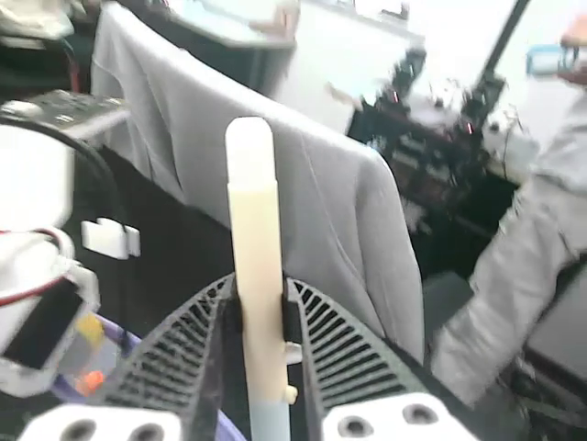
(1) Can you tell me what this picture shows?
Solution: A gripper with two ribbed black fingers holds a slim, pale pen-like object upright, with a grey cloth draped behind it and a blurry, cluttered room beyond.
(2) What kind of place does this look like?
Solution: A cluttered indoor workspace or lab
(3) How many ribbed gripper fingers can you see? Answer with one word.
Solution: Two
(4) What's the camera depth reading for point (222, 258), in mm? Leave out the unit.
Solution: 542
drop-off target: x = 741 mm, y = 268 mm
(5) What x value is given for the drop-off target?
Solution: 741 mm
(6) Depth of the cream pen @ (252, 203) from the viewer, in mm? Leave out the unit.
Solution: 113
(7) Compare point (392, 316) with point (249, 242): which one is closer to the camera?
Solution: point (249, 242)
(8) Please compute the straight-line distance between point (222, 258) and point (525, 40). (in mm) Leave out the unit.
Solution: 1586
